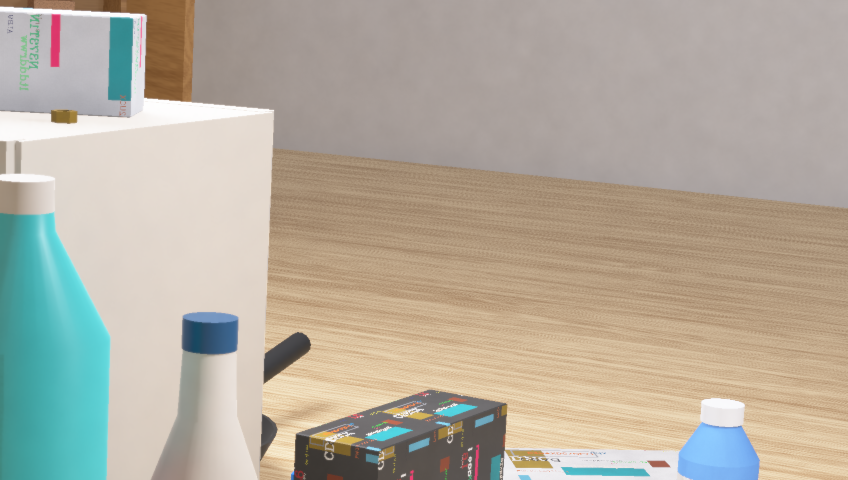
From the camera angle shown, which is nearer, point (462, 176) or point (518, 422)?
point (518, 422)

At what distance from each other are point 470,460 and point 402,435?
90 mm

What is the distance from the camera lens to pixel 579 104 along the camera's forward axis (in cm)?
378.5

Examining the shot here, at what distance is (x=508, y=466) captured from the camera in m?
1.653

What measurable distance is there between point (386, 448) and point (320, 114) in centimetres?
278.1

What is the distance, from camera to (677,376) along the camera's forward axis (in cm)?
204.8

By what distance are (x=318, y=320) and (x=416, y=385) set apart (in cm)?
33.3

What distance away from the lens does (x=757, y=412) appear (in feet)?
6.238

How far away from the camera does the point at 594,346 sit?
85.94 inches

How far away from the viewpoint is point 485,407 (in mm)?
1423

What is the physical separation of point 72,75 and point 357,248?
166.2cm

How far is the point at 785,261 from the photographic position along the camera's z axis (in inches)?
113.68

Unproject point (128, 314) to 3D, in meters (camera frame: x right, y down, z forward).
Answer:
(-0.168, 0.042, 1.105)

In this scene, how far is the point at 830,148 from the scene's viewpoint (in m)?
3.577

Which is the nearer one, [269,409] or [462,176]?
[269,409]

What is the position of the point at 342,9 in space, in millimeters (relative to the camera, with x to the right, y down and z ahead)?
(-167, -473, 3991)

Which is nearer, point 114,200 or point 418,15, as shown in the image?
point 114,200

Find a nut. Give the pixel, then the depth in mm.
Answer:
[64, 116], 1095 mm
